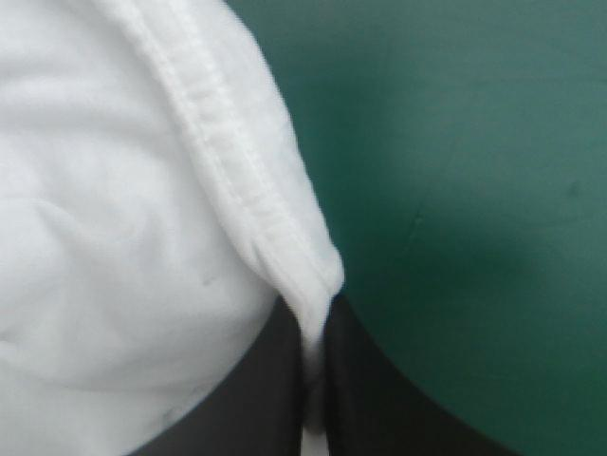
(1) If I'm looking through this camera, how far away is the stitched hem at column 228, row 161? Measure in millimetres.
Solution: Approximately 106 mm.
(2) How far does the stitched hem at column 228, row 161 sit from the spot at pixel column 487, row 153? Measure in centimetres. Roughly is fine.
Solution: Approximately 6 cm.
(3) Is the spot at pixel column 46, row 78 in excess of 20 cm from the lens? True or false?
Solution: False.
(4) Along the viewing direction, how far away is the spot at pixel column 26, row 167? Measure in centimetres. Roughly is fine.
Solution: Approximately 11 cm.
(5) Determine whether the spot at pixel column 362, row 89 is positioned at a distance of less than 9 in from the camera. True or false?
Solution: True.
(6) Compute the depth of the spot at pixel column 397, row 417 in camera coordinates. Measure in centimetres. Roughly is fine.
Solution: Approximately 7 cm.
